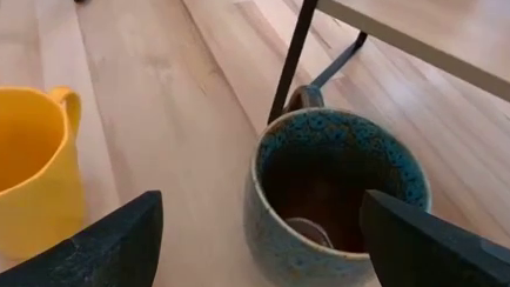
Query: Do the jaws appear to the right of the handle seen at (306, 99)? Yes or no?
Result: no
Query: Tell me if the dark teal-glazed mug seen at (329, 155) is on the left or right side of the fingertips as seen in the image.
Result: right
Query: Does the dark teal-glazed mug seen at (329, 155) need to move down or up in the image so that it reaches the handle seen at (306, 99)?
Result: up
